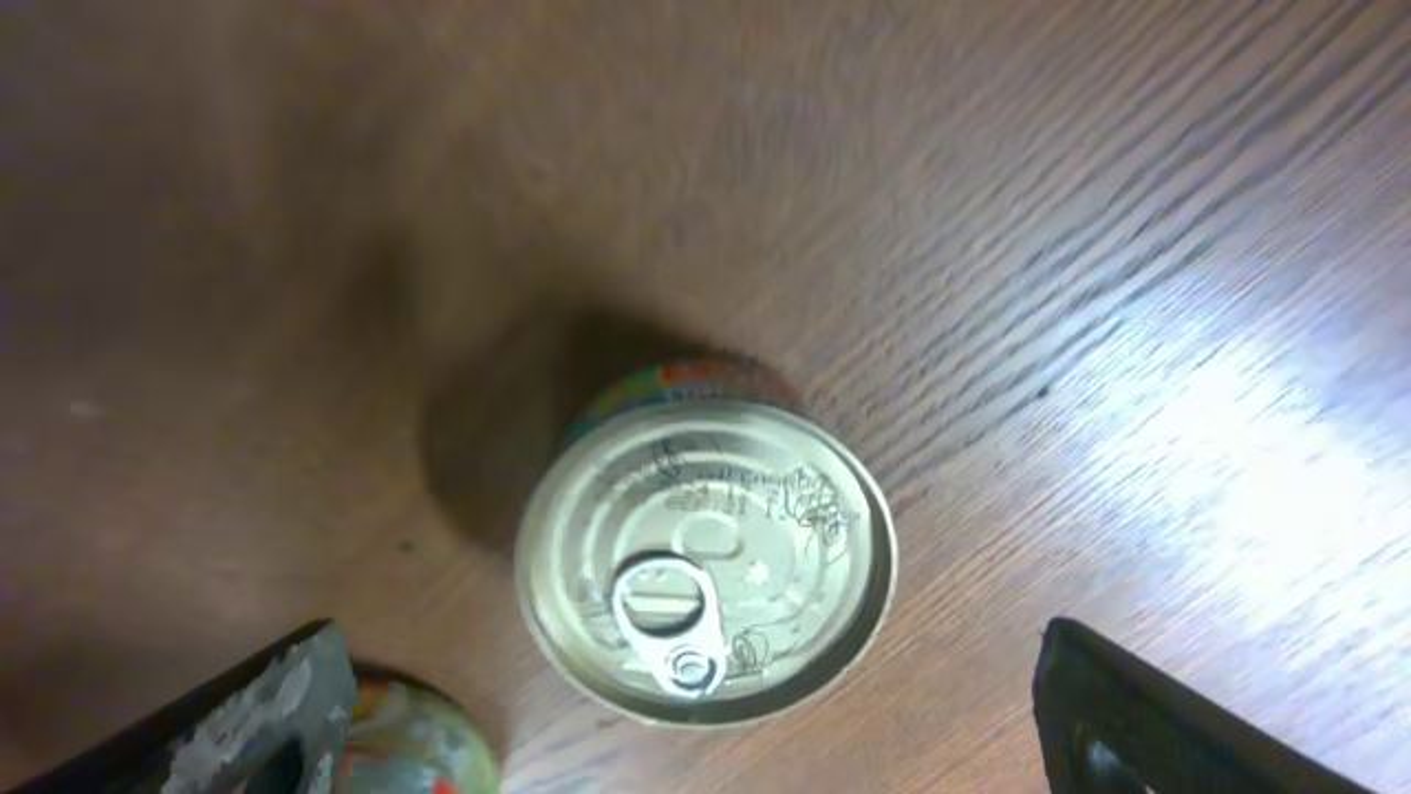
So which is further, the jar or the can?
jar
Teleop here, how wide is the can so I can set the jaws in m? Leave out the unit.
0.07
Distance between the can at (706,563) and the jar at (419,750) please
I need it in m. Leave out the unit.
0.09
